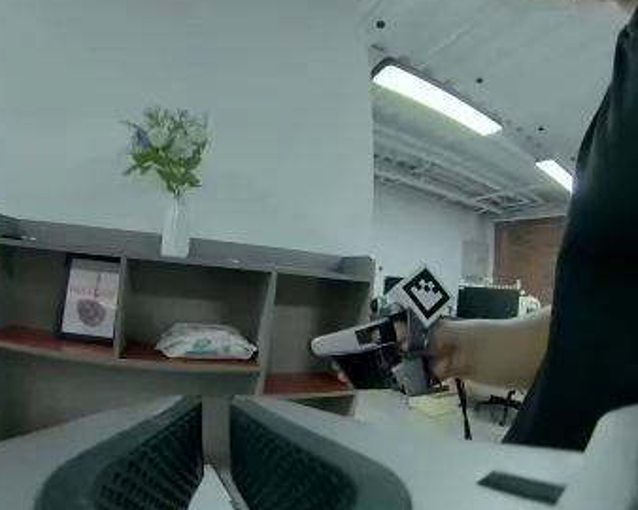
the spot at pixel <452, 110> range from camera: 1.989 meters
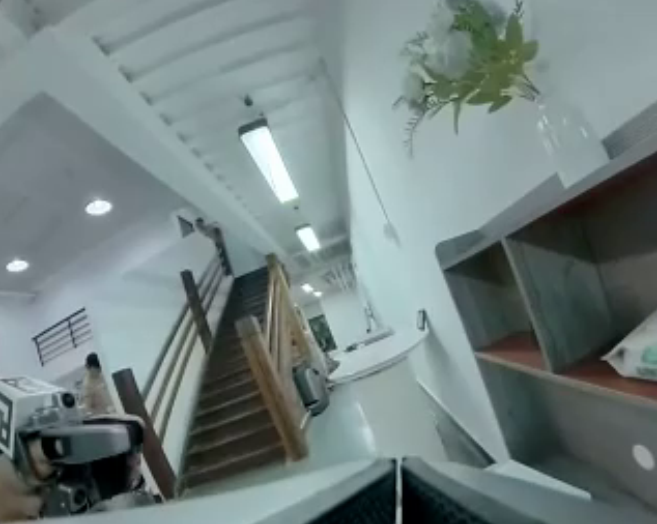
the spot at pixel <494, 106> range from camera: 0.337 meters
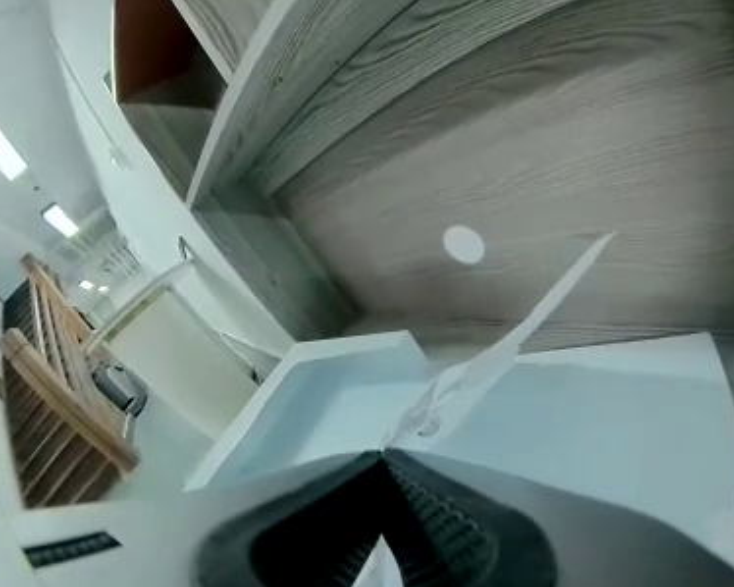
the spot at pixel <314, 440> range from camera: 0.348 meters
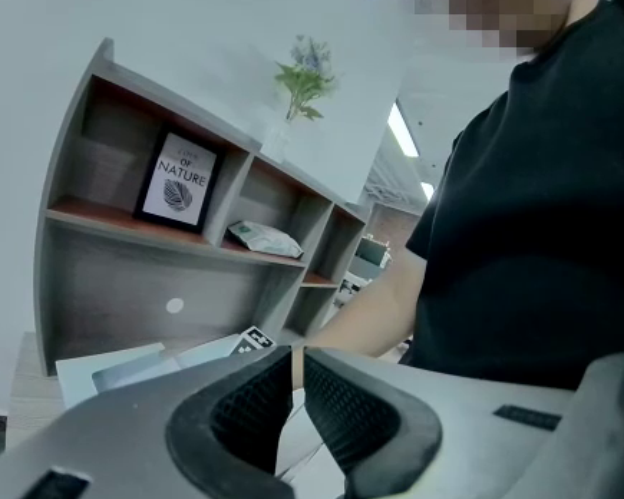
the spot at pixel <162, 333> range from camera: 0.520 meters
